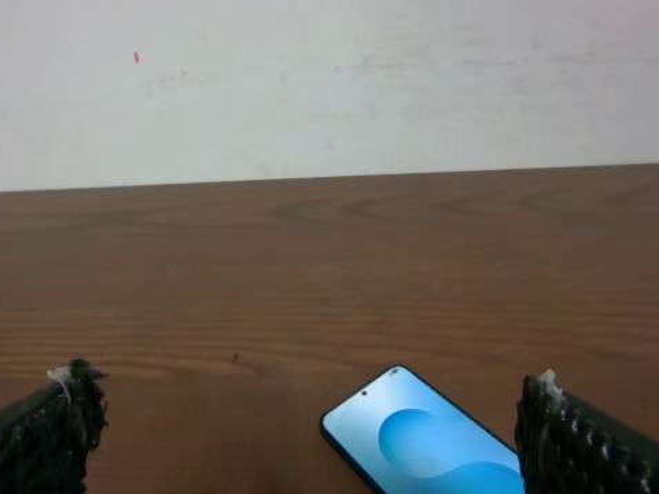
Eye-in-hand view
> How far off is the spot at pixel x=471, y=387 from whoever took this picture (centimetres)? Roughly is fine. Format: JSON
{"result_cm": 30}
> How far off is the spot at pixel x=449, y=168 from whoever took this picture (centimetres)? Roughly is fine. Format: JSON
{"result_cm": 61}
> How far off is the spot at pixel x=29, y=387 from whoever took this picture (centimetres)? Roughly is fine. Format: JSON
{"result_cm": 31}
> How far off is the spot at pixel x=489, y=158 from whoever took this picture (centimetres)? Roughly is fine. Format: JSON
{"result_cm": 61}
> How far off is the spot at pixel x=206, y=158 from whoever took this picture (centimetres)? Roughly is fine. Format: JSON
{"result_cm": 59}
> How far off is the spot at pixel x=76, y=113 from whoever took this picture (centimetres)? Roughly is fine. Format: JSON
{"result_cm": 55}
